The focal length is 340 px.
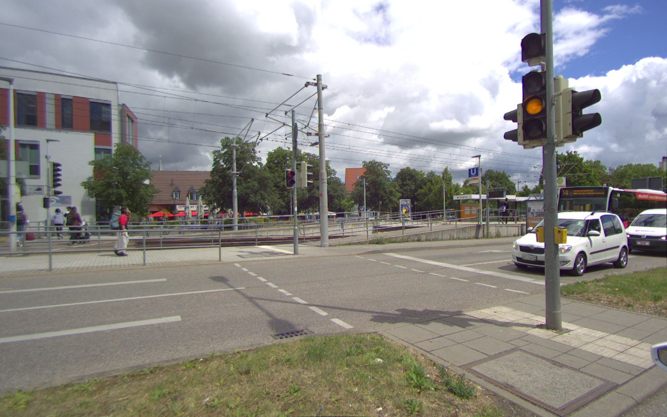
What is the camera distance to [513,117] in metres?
4.64

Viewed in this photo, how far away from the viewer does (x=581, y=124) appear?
4203mm

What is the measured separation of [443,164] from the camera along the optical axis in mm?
48551

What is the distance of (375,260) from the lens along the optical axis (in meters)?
10.4

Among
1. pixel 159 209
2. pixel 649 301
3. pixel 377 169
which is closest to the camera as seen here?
pixel 649 301

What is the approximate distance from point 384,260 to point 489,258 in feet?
11.7

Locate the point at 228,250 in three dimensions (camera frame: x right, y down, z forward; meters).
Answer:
(-3.74, 1.31, 11.83)

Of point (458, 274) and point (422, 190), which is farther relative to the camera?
point (422, 190)

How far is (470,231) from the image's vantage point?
19.9 m

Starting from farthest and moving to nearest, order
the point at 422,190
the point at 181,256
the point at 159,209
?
the point at 422,190, the point at 159,209, the point at 181,256

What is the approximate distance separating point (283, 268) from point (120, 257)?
16.6 feet

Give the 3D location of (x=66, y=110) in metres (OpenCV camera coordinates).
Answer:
(-23.32, -8.33, 29.62)

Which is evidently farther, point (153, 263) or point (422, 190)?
point (422, 190)

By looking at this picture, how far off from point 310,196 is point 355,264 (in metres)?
26.8

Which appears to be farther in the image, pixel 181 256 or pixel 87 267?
pixel 181 256

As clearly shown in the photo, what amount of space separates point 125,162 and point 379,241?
23.2 m

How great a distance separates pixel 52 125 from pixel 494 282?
118 ft

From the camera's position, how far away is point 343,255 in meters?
11.1

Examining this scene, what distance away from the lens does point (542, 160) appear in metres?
4.38

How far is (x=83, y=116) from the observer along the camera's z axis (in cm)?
3008

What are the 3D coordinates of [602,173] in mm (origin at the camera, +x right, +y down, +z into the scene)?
(57876, -7812, 74419)

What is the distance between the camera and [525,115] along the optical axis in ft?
14.4

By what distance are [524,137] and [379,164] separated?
39.2 m
